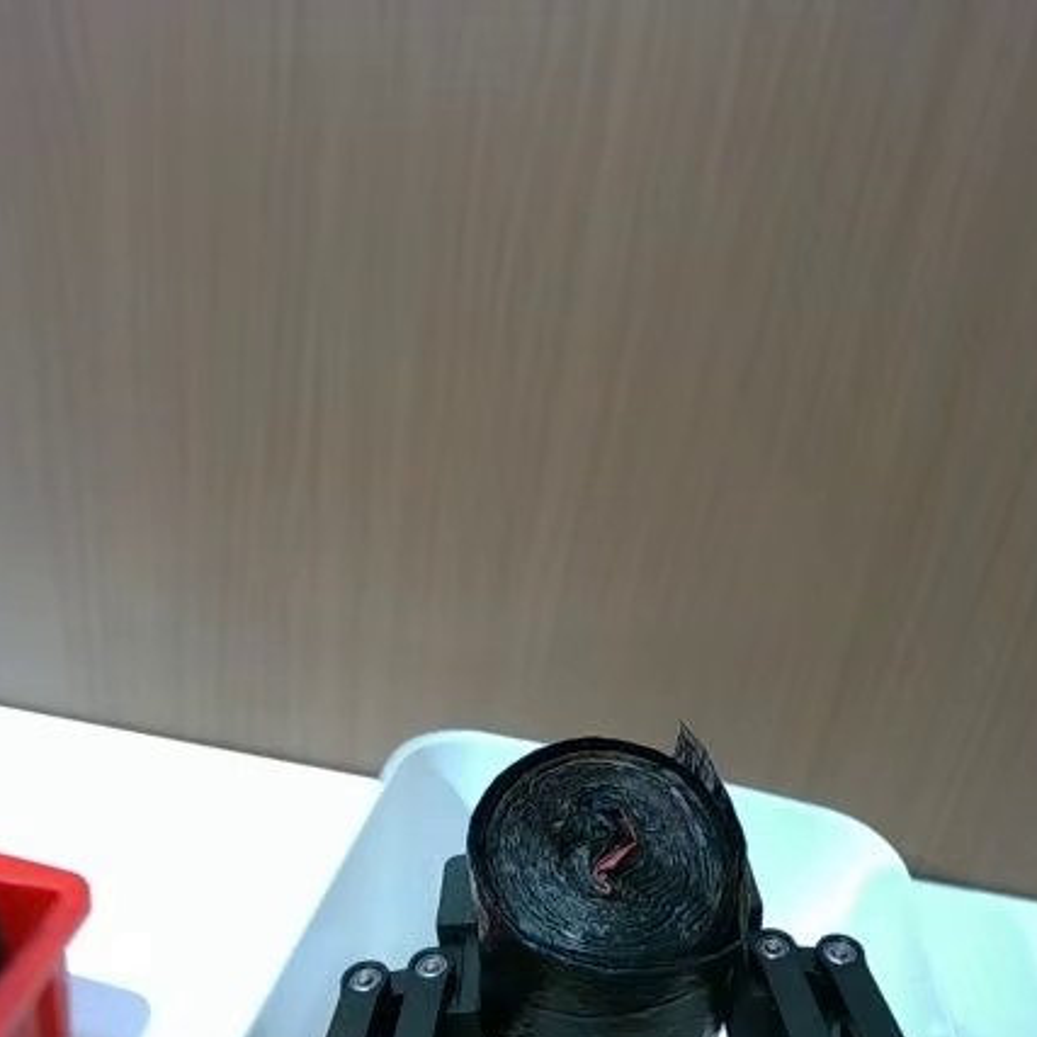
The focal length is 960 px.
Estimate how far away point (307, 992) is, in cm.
28.0
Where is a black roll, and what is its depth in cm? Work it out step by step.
Position in the image: (613, 887)
Edge pixels: (479, 922), (757, 896)
Span in the image = √((757 - 479)² + (922 - 896)²) = 279 px
Real span ≈ 3.9 cm
Distance = focal length × real span / span in the image = 960 × 3.9 / 279 = 13.4 cm
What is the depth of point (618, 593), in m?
0.47
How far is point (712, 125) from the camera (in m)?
0.38
